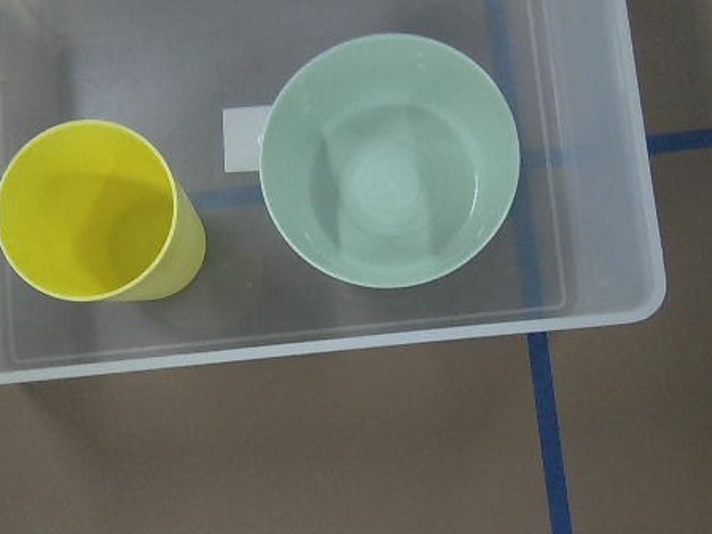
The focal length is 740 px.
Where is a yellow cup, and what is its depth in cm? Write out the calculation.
Pixel: (97, 223)
Edges: (99, 121), (99, 300)
Size in the image = 300 - 121 = 179 px
True size ≈ 8.4 cm
Depth = focal length × true size / size in the image = 740 × 8.4 / 179 = 34.7 cm
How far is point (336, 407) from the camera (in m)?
0.378
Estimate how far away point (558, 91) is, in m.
0.372
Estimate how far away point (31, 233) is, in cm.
32.8
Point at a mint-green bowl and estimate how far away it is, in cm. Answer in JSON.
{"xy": [391, 152], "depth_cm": 38.4}
